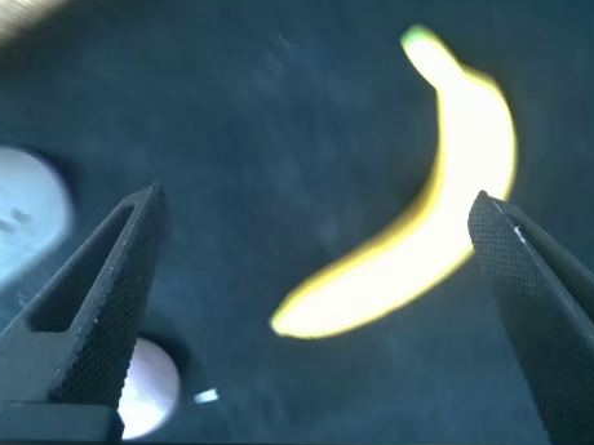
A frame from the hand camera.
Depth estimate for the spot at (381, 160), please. 23.1 cm
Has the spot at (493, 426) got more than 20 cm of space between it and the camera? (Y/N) Y
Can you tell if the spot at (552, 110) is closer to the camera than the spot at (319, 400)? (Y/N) Y
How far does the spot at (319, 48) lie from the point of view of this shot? 21.1 cm
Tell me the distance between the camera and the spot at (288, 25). 20.8 cm
